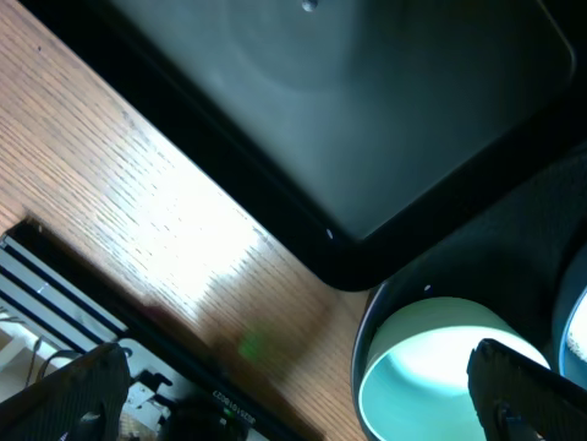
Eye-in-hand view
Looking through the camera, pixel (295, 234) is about 24.1 cm away.
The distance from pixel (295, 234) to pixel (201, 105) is 9.3 cm.
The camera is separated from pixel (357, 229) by 25.6 cm.
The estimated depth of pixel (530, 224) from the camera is 24.0 cm.
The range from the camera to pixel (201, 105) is 23.0 cm.
